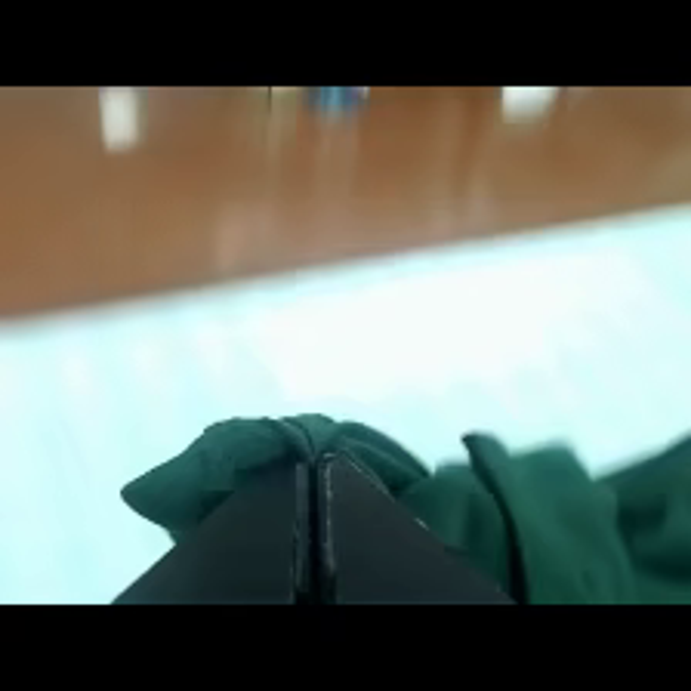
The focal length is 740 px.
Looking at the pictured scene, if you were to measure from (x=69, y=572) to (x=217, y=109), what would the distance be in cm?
79.1

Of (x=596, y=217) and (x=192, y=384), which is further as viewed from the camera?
(x=596, y=217)

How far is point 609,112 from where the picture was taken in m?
1.338

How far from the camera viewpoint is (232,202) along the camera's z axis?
104.9cm

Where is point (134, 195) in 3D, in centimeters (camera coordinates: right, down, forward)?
(-26.1, -22.5, 102.9)

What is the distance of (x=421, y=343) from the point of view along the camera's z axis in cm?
91.9

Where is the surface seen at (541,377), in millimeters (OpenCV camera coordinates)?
(268, 25, 907)

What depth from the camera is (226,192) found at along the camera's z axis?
1060mm

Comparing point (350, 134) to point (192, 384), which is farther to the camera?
point (350, 134)

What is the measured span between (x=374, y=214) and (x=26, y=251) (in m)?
0.476

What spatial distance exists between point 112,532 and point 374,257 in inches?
20.14

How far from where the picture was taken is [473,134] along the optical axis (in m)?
1.237

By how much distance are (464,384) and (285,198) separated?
388 mm

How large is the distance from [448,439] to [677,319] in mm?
416

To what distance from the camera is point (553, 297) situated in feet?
3.302

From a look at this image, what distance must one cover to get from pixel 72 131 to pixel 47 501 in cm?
62.7

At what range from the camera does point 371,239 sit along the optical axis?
1036 mm

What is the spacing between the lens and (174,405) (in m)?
0.809

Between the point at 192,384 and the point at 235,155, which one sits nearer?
the point at 192,384

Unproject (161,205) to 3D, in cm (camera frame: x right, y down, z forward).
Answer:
(-22.1, -21.1, 102.5)

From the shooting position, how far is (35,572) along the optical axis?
663 millimetres
